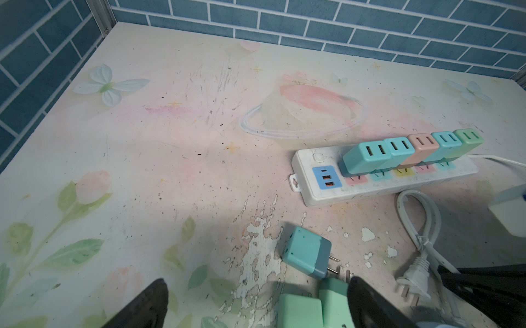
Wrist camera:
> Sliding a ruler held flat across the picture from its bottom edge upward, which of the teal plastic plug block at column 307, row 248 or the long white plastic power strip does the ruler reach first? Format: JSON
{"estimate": "the teal plastic plug block"}
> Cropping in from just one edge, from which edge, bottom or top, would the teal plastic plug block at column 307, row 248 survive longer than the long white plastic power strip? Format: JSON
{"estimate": "top"}
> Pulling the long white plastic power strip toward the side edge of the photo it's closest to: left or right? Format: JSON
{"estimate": "right"}
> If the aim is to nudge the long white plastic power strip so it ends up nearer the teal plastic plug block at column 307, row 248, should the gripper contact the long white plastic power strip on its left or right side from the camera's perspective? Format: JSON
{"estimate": "right"}
